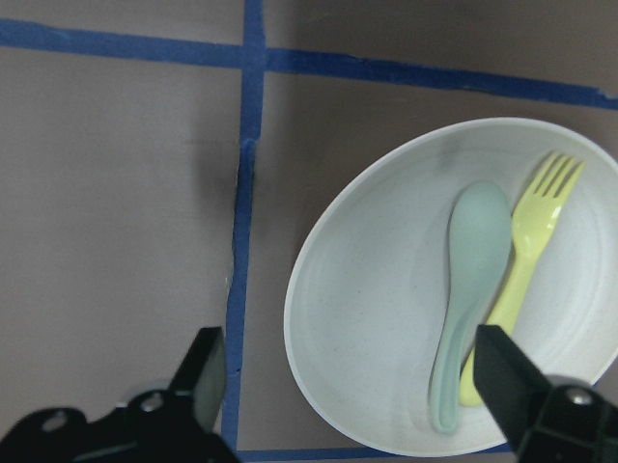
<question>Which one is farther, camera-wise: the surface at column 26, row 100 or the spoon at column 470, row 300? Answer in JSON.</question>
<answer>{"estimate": "spoon at column 470, row 300"}</answer>
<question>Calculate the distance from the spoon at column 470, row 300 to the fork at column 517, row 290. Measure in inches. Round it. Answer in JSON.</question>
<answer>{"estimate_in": 1}</answer>
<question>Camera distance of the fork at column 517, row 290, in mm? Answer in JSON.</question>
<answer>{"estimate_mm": 247}</answer>
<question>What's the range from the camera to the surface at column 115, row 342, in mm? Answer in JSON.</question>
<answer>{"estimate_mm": 239}</answer>
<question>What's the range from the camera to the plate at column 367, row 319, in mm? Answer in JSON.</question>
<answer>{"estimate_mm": 251}</answer>
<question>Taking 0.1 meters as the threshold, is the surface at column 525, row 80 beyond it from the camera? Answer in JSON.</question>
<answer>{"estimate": true}</answer>
